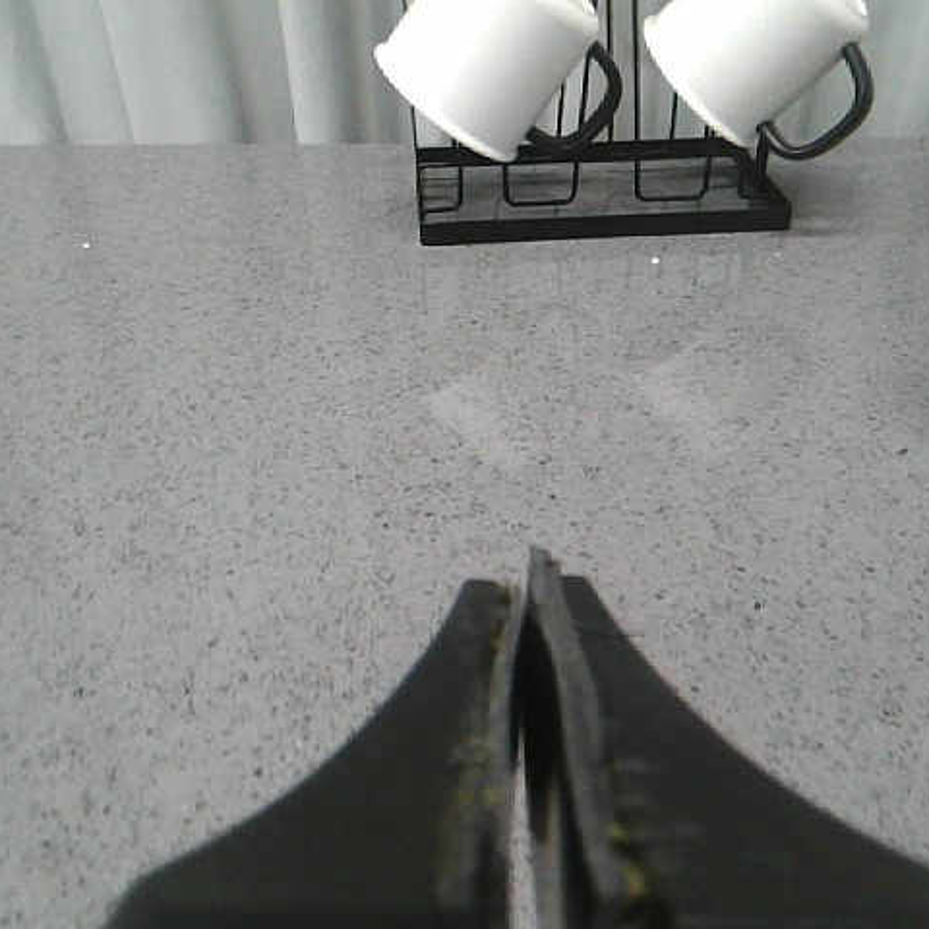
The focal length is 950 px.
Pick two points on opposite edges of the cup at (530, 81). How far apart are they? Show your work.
True size ≈ 12.9 cm
Opposite edges: (391, 81), (620, 81)
Apparent size = 620 - 391 = 229 px
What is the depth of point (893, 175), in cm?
65.8
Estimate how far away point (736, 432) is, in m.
0.41
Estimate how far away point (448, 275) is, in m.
0.53
